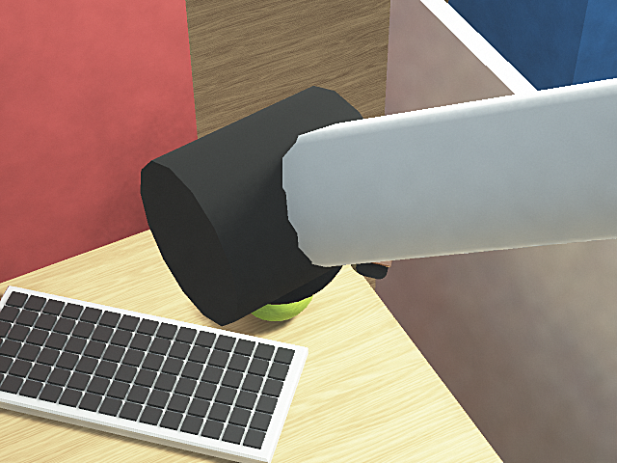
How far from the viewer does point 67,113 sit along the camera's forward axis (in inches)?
59.21

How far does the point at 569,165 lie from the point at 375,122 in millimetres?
79

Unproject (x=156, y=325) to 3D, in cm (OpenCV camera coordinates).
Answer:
(-14.2, 8.8, 115.6)

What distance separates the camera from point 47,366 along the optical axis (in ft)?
3.697

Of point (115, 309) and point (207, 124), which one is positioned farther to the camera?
point (207, 124)

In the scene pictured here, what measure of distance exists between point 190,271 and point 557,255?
0.695 m

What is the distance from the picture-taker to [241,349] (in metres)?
1.136

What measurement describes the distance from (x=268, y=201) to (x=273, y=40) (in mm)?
2386

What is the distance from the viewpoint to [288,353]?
44.59 inches

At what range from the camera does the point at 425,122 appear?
424 mm

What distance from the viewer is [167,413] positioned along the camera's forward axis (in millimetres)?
1086

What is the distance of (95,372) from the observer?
3.667 feet

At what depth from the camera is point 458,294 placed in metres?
1.330

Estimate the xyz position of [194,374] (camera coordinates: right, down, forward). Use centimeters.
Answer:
(-10.3, 12.9, 111.6)

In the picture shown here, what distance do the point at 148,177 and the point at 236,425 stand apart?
25.46 inches

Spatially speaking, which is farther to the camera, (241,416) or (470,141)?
(241,416)

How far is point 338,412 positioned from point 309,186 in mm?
695

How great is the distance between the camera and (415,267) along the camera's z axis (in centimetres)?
140.9

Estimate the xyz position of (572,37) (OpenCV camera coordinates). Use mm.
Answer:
(481, -355, 2254)

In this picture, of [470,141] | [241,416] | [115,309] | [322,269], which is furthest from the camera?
[115,309]

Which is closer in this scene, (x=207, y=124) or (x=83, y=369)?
(x=83, y=369)

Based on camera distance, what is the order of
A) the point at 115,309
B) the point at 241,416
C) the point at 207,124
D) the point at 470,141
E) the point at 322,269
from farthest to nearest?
the point at 207,124 → the point at 115,309 → the point at 241,416 → the point at 322,269 → the point at 470,141

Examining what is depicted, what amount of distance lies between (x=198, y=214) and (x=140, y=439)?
0.684 metres
